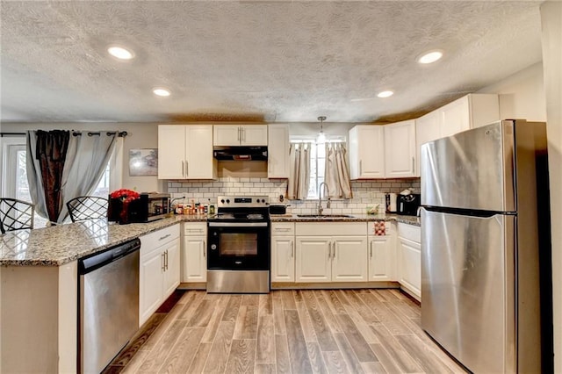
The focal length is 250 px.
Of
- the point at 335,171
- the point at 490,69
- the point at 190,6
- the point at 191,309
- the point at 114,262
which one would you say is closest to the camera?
the point at 190,6

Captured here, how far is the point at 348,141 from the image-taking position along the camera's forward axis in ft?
11.9

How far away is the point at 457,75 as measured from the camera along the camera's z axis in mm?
2127

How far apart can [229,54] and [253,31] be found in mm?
328

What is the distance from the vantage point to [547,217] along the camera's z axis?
4.57 feet

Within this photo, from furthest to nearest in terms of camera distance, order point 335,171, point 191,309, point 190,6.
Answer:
point 335,171
point 191,309
point 190,6

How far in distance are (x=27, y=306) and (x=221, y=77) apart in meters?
1.91

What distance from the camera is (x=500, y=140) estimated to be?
4.56ft

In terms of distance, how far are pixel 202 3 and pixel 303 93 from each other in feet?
4.45

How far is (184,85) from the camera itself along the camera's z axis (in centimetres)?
230

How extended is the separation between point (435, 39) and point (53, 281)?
2.53 m

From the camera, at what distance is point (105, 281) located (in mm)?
1469

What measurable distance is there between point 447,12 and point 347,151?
7.52 ft

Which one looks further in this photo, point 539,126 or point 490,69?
point 490,69

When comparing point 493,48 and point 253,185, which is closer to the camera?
point 493,48

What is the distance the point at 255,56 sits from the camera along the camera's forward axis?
179cm

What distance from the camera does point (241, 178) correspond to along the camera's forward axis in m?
3.58

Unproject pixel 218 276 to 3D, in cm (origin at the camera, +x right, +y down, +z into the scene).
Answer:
(-74, 105, 289)

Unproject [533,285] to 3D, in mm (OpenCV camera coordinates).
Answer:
(1394, 546, 1364)

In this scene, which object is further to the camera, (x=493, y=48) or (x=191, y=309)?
(x=191, y=309)

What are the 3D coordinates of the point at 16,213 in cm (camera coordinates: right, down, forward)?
(-367, 37, 342)

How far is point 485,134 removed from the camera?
1.47 metres

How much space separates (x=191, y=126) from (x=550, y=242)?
3.48m
